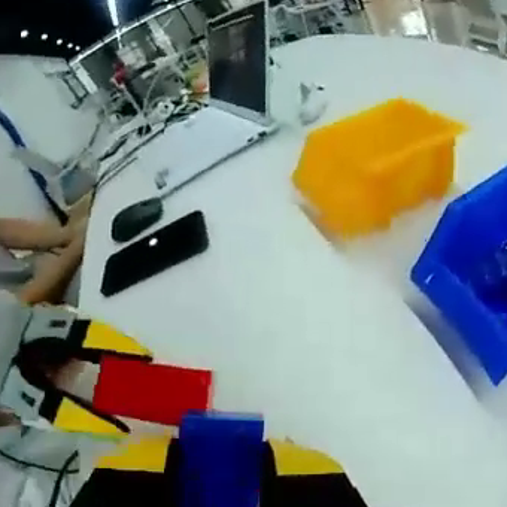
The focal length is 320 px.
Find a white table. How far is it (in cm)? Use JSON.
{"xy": [331, 319], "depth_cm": 25.6}
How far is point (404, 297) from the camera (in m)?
0.235
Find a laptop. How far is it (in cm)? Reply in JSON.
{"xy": [236, 69], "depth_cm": 53.2}
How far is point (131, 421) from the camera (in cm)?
27.9
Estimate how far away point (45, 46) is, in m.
3.763
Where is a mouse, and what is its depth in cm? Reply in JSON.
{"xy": [134, 216], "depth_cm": 48.2}
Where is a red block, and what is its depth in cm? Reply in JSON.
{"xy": [154, 389], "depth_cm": 15.6}
